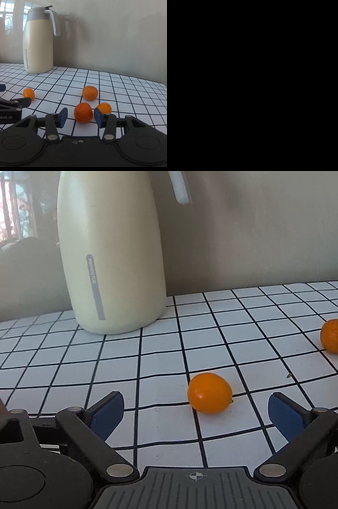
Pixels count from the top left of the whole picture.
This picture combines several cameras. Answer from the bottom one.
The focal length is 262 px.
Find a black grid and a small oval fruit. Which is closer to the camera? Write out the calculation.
Black grid: at (162, 357), depth: about 26.9 cm
Small oval fruit: at (210, 392), depth: about 18.5 cm
Comparison: 18.5 < 26.9
Closer to the camera: small oval fruit
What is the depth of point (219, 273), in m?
0.444
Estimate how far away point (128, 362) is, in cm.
26.5
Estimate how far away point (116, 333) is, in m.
0.313
